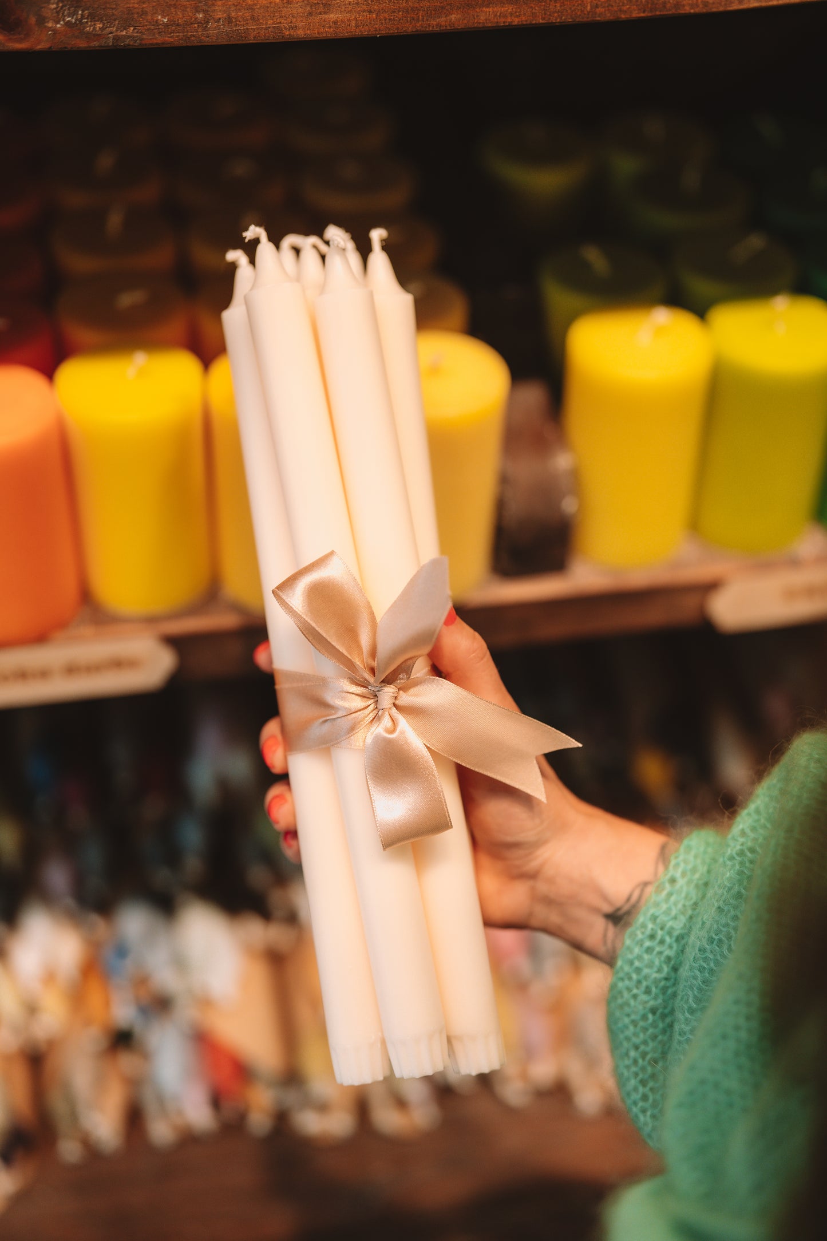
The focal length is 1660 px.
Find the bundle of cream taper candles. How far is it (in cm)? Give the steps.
Position in the image: (377, 537)
Opposite edges: (303, 240), (420, 1071)
Apparent size = √((420 − 303)² + (1071 − 240)²) = 839 px
Real size ≈ 27.5 cm
Depth = focal length × real size / apparent size = 1660 × 27.5 / 839 = 54.4 cm
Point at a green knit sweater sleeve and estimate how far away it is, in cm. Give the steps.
Position in the image: (656, 980)
Opposite edges: (636, 1127), (696, 832)
Apparent size = √((696 − 636)² + (1127 − 832)²) = 301 px
Real size ≈ 10.6 cm
Depth = focal length × real size / apparent size = 1660 × 10.6 / 301 = 58.5 cm
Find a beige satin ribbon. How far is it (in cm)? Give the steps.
Position in the image: (397, 699)
Opposite edges: (288, 577), (543, 801)
Apparent size = √((543 − 288)² + (801 − 577)²) = 339 px
Real size ≈ 11.0 cm
Depth = focal length × real size / apparent size = 1660 × 11.0 / 339 = 53.9 cm
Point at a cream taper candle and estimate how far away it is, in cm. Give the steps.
Position in the image: (314, 541)
Opposite edges: (258, 231), (419, 1075)
Apparent size = √((419 − 258)² + (1075 − 231)²) = 859 px
Real size ≈ 27.8 cm
Depth = focal length × real size / apparent size = 1660 × 27.8 / 859 = 53.7 cm
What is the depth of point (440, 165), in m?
0.825
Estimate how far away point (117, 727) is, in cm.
84.4
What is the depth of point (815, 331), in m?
0.681
